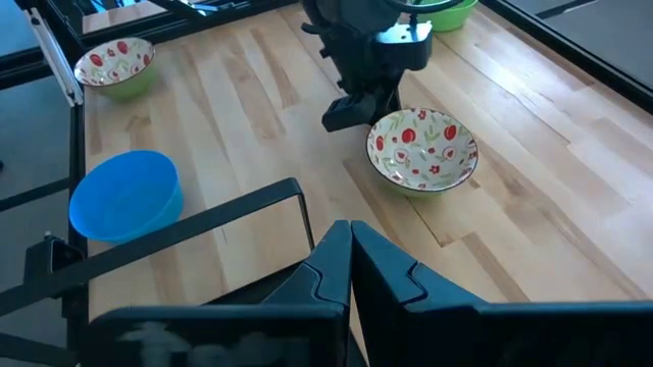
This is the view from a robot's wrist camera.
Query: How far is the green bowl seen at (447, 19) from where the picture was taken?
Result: 55.9 centimeters
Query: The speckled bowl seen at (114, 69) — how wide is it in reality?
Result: 12.2 centimeters
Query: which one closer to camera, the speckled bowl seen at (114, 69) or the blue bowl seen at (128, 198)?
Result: the blue bowl
